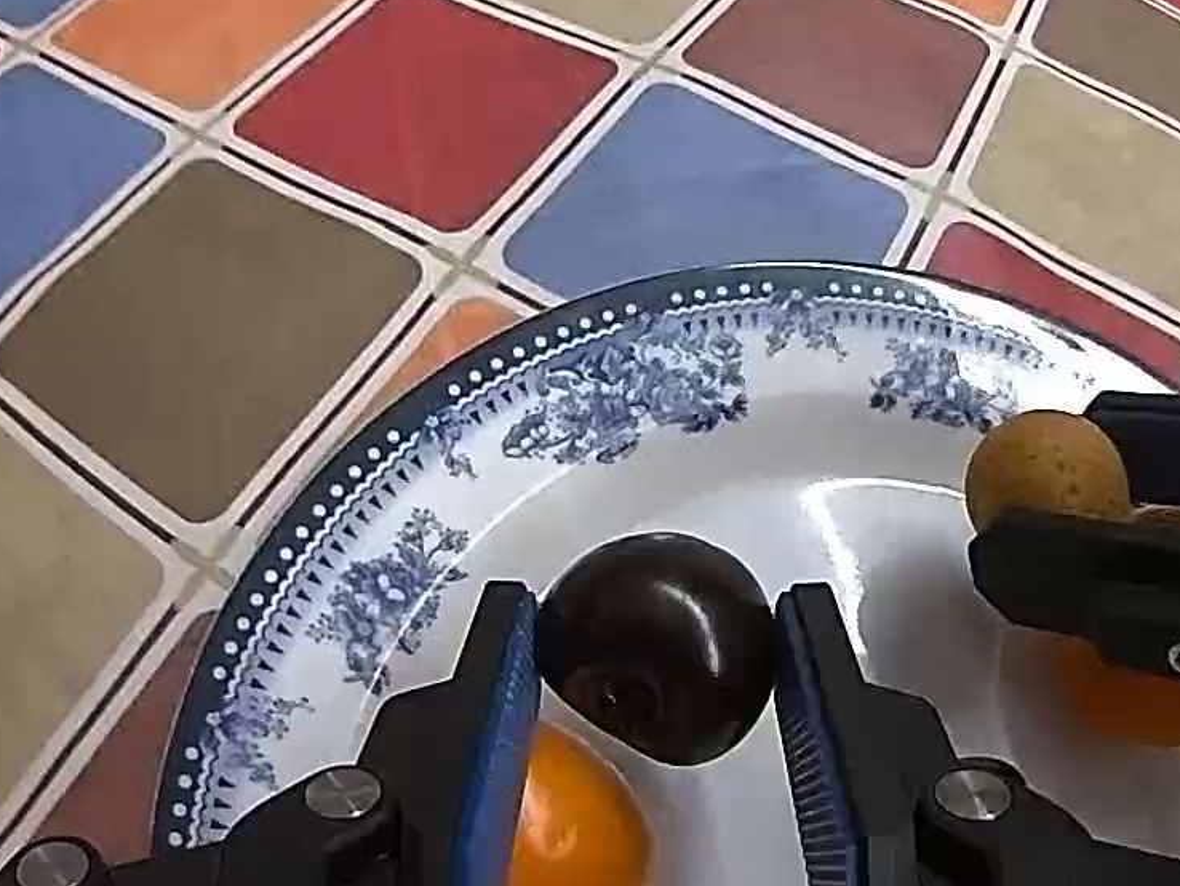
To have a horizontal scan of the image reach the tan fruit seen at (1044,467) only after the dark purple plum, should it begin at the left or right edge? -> left
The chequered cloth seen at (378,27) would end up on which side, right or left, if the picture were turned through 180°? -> right
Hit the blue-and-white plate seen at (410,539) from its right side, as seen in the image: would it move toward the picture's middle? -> no
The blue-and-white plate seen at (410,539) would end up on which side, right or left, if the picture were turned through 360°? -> left
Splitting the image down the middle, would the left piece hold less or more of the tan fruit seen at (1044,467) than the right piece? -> less
